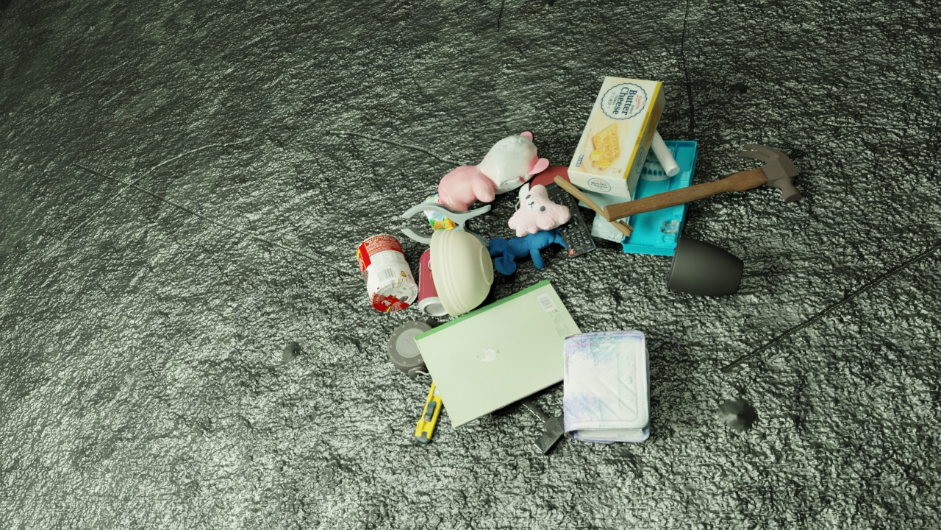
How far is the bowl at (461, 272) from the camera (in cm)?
113.8
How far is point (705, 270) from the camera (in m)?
1.016
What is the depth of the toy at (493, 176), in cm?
125.6
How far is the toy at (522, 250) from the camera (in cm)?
117.5
